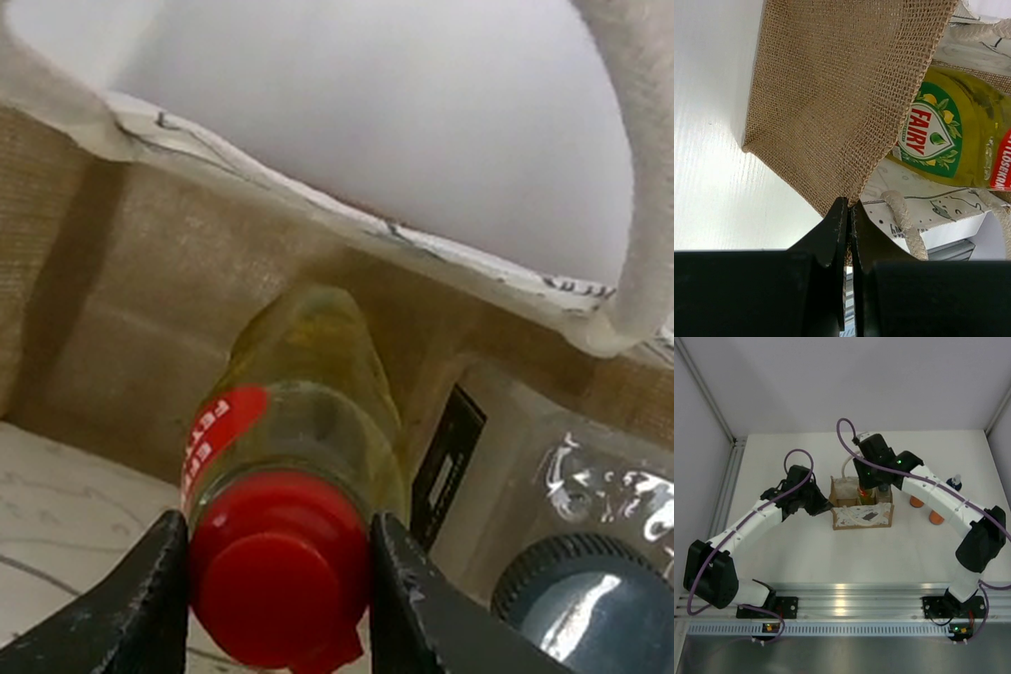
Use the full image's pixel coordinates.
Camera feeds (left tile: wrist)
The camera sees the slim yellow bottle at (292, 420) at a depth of 6.2 inches.
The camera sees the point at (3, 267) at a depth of 10.0 inches.
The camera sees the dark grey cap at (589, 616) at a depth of 6.2 inches.
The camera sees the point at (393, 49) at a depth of 12.8 inches.
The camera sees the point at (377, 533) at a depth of 5.2 inches.
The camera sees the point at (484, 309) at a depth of 12.8 inches.
